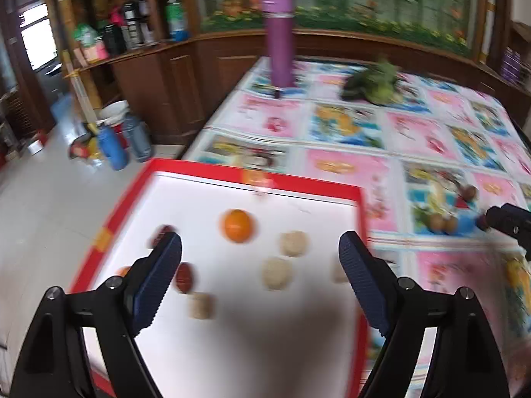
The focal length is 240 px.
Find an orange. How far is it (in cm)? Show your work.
Location: (239, 225)
Opposite edges: (238, 209), (238, 242)
Size in the image = 242 − 209 = 33 px
True size ≈ 3.2 cm
Depth = focal length × true size / size in the image = 240 × 3.2 / 33 = 23.3 cm
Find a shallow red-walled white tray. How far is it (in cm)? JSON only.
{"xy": [273, 353], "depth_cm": 14.9}
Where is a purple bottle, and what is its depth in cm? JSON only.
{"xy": [277, 4], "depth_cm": 37.4}
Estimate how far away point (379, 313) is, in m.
0.062
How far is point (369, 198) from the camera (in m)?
0.266
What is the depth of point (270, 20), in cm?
40.6
